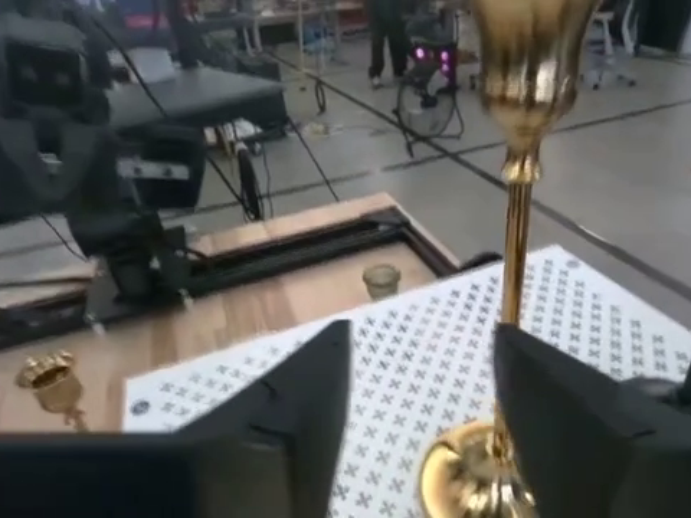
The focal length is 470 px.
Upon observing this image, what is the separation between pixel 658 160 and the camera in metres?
2.901

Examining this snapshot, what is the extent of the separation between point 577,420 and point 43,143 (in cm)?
33.6

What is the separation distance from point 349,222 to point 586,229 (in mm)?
1986

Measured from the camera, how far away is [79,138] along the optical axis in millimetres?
305

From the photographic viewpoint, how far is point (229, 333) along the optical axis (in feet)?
1.852

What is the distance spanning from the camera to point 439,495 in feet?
0.634

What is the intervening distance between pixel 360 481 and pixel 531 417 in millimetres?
154

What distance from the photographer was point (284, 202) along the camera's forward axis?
297.1 centimetres

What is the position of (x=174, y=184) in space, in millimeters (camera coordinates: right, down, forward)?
(-127, -56, 363)

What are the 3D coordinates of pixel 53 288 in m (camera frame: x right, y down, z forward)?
(-0.404, 0.041, 0.681)

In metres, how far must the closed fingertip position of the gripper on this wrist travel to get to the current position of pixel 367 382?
0.164

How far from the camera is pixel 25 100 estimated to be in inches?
12.22

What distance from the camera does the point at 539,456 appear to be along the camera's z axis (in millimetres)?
78

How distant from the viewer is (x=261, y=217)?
154.1 centimetres

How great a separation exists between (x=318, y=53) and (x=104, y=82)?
5.253 metres

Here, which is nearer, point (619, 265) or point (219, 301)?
point (219, 301)

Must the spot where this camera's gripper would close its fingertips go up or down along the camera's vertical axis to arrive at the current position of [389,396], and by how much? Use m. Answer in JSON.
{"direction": "down", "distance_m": 0.055}

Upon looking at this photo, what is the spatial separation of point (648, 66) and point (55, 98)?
6.086 m

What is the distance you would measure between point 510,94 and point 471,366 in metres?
0.208

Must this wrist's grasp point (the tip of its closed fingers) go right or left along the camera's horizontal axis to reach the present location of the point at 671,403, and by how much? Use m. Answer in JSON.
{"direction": "right", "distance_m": 0.125}

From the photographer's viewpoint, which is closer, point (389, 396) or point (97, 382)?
point (389, 396)

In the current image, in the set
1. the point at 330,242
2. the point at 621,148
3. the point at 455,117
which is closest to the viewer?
the point at 330,242

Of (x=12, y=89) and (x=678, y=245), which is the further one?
(x=678, y=245)

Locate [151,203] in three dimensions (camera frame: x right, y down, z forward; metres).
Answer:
(-0.144, -0.041, 0.362)

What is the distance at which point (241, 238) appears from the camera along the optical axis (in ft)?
2.493

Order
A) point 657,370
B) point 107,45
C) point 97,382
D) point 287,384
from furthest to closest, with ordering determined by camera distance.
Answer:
point 97,382 > point 107,45 > point 657,370 > point 287,384

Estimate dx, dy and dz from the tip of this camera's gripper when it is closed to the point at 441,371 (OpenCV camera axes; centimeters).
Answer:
(3.6, 4.5, 15.5)
